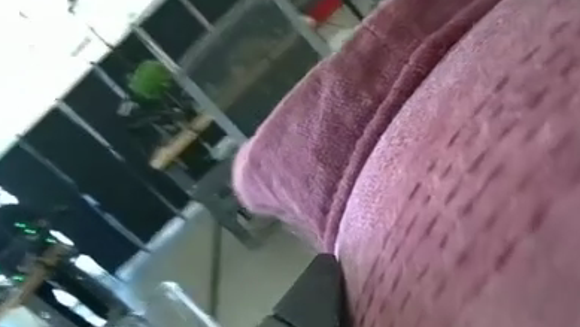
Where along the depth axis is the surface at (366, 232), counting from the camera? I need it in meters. 0.095
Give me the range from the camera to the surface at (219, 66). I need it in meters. 1.851
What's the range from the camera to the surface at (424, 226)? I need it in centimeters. 7.7
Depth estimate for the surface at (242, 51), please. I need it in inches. 72.5
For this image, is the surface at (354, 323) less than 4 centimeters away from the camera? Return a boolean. False
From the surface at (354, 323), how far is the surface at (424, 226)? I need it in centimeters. 2.1
